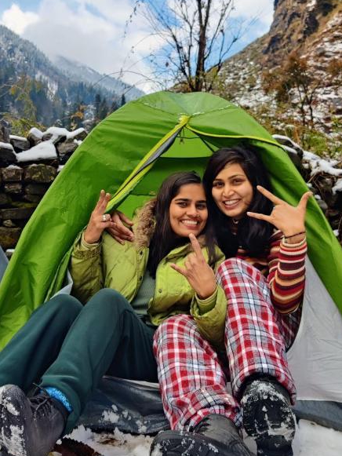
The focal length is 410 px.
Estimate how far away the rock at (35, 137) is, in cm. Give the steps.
Edges: (34, 126), (34, 145)
Real size ≈ 21.7 cm
Size in the image = 145 − 126 = 19 px
Distance from the camera = focal length × real size ÷ size in the image = 410 × 21.7 ÷ 19 = 468.3 cm
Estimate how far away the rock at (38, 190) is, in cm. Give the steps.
Edges: (24, 188), (46, 191)
Real size ≈ 24.2 cm
Size in the image = √((46 − 24)² + (191 − 188)²) = 22 px
Distance from the camera = focal length × real size ÷ size in the image = 410 × 24.2 ÷ 22 = 451.0 cm
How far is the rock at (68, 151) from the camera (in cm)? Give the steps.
Edges: (76, 141), (58, 163)
Real size ≈ 30.8 cm
Size in the image = √((76 − 58)² + (163 − 141)²) = 28 px
Distance from the camera = focal length × real size ÷ size in the image = 410 × 30.8 ÷ 28 = 451.0 cm
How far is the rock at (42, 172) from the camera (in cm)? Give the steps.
Edges: (23, 171), (57, 174)
Real size ≈ 36.5 cm
Size in the image = √((57 − 23)² + (174 − 171)²) = 34 px
Distance from the camera = focal length × real size ÷ size in the image = 410 × 36.5 ÷ 34 = 440.1 cm
